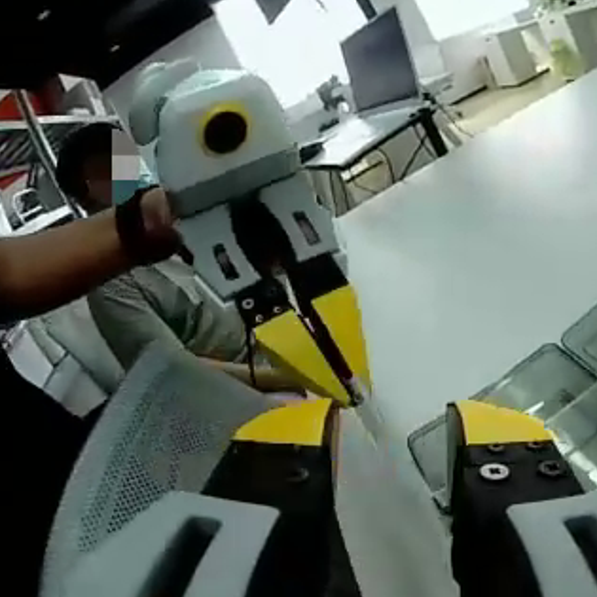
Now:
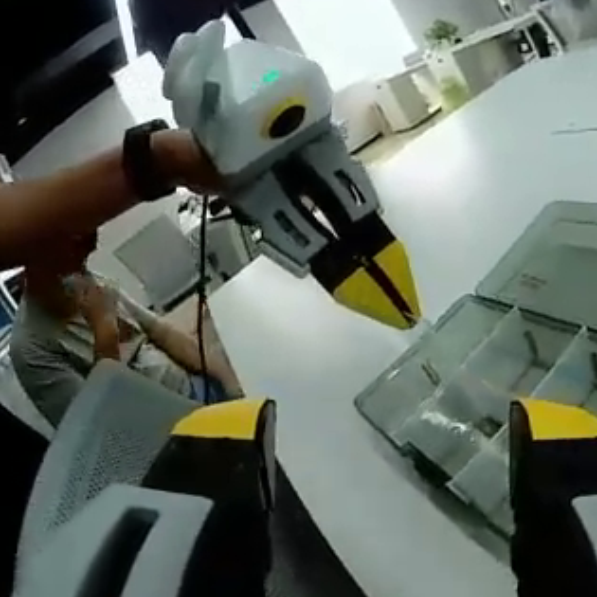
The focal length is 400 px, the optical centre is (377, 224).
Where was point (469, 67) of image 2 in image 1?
[580, 32]
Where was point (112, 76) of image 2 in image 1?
[212, 7]
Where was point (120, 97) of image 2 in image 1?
[219, 27]
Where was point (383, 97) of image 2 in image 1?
[491, 51]
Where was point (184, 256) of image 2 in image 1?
hidden
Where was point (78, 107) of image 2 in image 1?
[175, 35]
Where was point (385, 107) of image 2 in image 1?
[492, 61]
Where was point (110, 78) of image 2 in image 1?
[210, 9]
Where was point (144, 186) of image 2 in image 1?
moved
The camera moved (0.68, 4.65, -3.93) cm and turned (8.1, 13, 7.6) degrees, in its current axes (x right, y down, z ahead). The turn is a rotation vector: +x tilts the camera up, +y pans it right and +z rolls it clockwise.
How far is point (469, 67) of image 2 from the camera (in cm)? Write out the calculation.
In image 1: (580, 32)
Lens distortion: too large to triangulate
Depth ≈ 386.5 cm
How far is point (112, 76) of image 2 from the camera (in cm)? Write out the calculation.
In image 1: (212, 7)
Lens distortion: too large to triangulate
Depth ≈ 343.4 cm
